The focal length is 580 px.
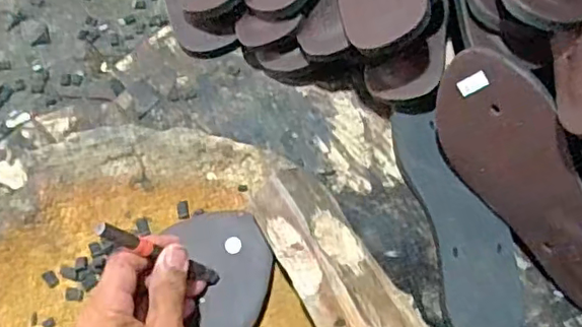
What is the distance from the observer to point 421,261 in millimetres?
519

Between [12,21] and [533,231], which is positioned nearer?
[533,231]

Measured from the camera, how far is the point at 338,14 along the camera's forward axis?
52.1cm

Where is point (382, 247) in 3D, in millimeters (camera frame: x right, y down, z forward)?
(82, 74, 519)

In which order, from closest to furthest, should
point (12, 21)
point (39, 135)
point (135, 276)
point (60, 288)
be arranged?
point (135, 276) < point (60, 288) < point (39, 135) < point (12, 21)

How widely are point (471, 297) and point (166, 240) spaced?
0.265 meters

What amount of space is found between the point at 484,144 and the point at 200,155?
0.239 meters

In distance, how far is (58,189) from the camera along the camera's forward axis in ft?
1.535

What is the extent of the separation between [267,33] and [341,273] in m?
0.266

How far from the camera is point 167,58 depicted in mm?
587

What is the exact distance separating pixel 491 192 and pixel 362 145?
12.4 cm

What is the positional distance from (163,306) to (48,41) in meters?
0.367

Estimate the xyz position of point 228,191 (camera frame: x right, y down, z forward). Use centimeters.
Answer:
(-5.0, 2.2, 46.9)

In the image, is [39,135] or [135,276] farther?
[39,135]

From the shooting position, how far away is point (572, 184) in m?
0.470

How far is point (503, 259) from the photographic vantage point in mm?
510

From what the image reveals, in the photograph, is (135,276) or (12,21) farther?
(12,21)

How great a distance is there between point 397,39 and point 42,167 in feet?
1.009

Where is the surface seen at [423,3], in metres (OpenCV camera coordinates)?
(0.108, -0.130, 0.477)

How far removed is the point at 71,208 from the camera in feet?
1.532

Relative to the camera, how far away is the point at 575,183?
1.537 ft

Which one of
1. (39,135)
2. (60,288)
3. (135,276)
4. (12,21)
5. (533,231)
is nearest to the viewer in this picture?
(135,276)

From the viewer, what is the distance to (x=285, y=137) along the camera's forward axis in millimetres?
561
